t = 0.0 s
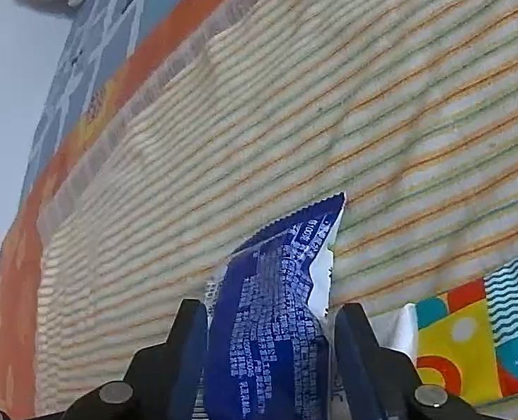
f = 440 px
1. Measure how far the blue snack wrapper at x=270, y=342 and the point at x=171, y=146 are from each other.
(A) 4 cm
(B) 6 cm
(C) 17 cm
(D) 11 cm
C
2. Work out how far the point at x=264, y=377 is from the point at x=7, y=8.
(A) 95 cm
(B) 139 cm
B
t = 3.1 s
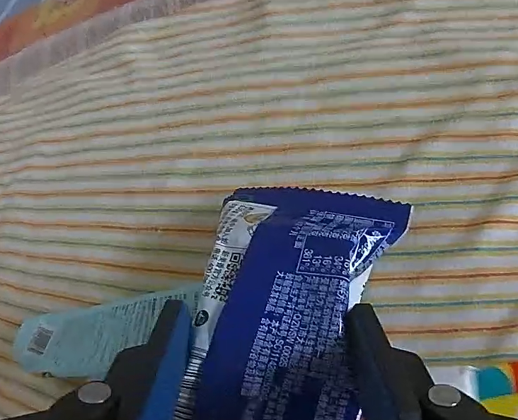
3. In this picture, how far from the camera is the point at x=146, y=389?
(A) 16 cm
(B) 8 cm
B
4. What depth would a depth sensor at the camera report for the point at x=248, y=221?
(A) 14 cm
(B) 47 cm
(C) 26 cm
A
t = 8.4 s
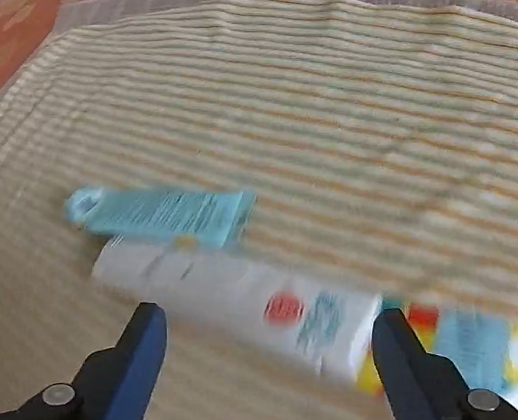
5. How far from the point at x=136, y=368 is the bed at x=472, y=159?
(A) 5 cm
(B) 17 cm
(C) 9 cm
B
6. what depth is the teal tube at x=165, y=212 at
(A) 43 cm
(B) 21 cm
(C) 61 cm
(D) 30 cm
B
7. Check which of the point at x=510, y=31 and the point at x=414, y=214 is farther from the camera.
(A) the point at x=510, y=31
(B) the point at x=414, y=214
A
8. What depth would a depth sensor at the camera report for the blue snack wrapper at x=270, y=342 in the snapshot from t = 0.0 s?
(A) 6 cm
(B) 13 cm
B
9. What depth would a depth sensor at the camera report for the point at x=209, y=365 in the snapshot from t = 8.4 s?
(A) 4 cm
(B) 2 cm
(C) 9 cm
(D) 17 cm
D
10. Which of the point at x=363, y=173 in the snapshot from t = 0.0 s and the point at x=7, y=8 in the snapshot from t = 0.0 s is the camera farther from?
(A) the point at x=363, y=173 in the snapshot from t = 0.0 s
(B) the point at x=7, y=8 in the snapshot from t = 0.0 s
B
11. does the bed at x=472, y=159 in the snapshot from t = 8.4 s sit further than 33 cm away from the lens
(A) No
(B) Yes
A
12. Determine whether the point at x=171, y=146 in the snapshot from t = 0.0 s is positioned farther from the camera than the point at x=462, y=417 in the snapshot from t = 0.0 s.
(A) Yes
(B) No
A
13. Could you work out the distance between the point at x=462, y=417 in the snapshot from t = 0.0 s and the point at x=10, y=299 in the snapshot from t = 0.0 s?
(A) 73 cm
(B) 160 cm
A
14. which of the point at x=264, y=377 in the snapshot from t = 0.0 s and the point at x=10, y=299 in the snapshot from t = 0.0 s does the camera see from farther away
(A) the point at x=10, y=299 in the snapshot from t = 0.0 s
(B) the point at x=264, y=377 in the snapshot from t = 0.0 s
A
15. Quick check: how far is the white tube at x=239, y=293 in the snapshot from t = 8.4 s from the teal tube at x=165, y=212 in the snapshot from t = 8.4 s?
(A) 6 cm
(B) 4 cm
A
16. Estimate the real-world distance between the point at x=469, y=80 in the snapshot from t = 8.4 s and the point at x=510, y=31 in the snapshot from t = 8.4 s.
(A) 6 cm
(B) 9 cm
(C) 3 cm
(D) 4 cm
A
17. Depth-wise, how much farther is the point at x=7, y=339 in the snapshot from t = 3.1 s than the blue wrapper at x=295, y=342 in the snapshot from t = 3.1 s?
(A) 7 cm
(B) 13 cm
A
